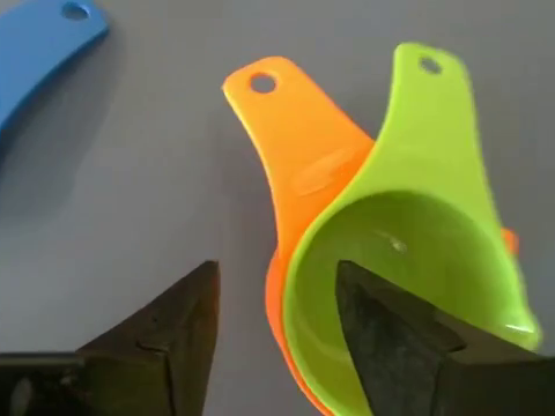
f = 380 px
- Estimate, in the real 3D scene, the distance from pixel [298, 30] to pixel [170, 251]. Give it in m.
- ~0.12 m
- Pixel [298, 30] is how far from the camera in m?
- ~0.18 m
- Distance of pixel [415, 120] from the lens in m?
- ~0.13 m
